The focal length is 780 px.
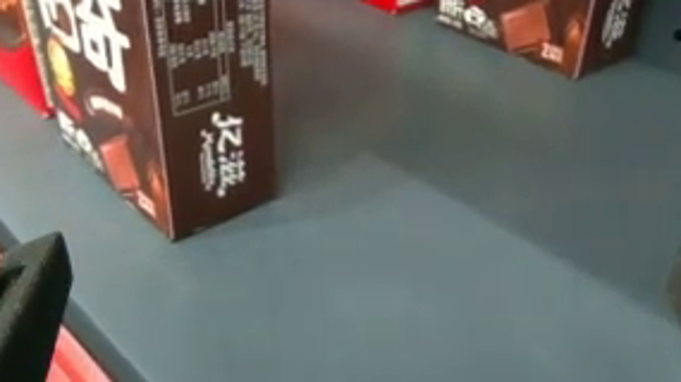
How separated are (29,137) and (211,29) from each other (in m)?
0.132

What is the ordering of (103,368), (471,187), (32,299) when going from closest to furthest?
(32,299)
(103,368)
(471,187)

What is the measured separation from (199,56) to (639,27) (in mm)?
252

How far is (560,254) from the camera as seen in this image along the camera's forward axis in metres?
0.269

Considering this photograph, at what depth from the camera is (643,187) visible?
30.2 centimetres

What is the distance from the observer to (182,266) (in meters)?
0.260

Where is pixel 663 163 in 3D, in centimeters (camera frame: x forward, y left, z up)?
(31.6, -12.9, 1.0)

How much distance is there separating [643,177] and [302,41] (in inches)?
7.23

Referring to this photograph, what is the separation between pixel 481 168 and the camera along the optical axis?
12.32 inches

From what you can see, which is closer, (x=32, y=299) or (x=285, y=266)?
(x=32, y=299)

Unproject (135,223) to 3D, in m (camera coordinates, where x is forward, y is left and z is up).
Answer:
(0.278, 0.074, -0.012)

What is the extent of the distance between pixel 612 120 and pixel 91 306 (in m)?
0.232

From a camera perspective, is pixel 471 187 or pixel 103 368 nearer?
pixel 103 368

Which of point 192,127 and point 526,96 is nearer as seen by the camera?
point 192,127

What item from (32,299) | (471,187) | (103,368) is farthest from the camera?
(471,187)

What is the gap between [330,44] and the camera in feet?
1.338

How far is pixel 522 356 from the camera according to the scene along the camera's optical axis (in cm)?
23.0

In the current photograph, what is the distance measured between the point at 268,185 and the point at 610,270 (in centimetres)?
12.1

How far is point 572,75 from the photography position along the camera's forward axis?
0.379 metres

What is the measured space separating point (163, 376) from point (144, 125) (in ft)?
0.260

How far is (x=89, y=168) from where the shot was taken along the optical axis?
1.003 ft

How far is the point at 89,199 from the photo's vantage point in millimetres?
290

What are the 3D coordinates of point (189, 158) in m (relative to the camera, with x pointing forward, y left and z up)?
(0.251, 0.048, 0.010)
